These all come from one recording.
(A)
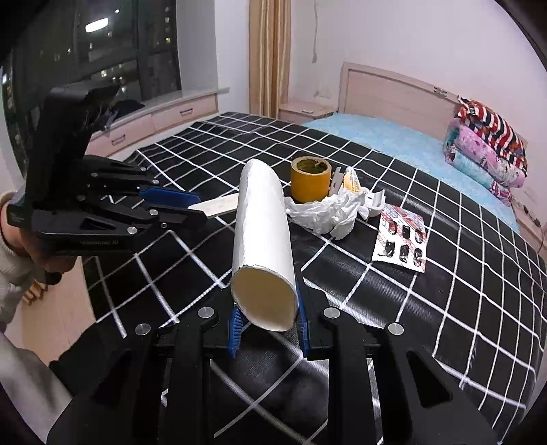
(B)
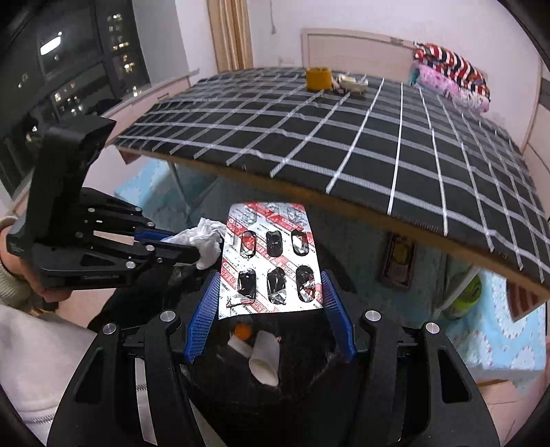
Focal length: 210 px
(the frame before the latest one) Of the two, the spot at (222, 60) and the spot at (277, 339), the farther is the spot at (222, 60).
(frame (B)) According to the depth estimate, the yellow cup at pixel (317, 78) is 12.2 inches from the camera.
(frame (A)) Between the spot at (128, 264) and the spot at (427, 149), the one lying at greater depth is the spot at (427, 149).
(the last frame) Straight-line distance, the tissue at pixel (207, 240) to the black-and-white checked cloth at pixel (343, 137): 6.9 inches.
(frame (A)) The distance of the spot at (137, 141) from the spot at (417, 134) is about 83.1 inches.
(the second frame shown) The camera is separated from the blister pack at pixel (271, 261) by 5.0 inches.
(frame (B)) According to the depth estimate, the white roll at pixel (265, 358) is 10.4 inches from the camera.
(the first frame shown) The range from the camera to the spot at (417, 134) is 50.7 inches.
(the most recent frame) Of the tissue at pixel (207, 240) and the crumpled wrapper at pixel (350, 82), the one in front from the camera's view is the tissue.
